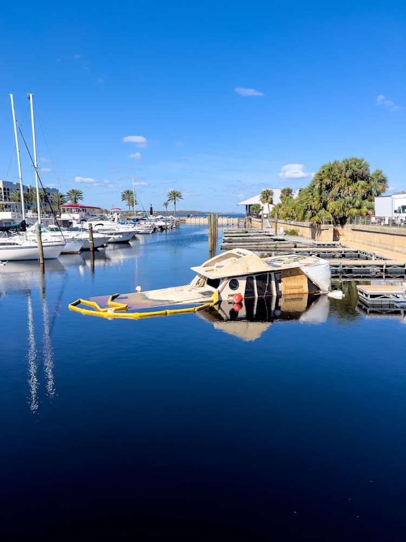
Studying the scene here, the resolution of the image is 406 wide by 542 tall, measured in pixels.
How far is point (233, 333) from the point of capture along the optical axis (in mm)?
21609

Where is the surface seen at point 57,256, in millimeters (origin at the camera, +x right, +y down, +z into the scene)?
(-20462, -2020, 54125)

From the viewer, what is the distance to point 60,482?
9914 millimetres

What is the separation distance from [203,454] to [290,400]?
172 inches

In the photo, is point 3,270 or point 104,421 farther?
point 3,270

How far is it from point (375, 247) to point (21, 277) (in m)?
43.4

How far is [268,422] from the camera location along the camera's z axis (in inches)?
488

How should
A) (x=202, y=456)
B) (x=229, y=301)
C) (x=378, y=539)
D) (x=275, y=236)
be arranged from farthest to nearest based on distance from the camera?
1. (x=275, y=236)
2. (x=229, y=301)
3. (x=202, y=456)
4. (x=378, y=539)

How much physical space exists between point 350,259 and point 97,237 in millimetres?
43710

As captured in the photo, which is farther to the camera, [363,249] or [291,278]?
[363,249]

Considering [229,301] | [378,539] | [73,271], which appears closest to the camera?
[378,539]

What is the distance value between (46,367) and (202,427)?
8701 millimetres

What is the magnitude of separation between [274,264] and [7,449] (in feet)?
72.4

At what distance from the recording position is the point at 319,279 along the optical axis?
3053 cm

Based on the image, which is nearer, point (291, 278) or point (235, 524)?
point (235, 524)

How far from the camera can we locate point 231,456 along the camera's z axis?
1072 cm

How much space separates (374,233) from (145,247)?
42770 mm

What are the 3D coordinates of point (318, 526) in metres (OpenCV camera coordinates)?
(2.53, 5.57, 8.41)

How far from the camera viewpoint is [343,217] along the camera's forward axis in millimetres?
59375

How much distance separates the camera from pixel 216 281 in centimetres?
2969

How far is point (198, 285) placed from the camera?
3020 cm

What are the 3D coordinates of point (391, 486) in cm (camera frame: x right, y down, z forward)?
(467, 533, 952)

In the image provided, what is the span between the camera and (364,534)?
8180 mm
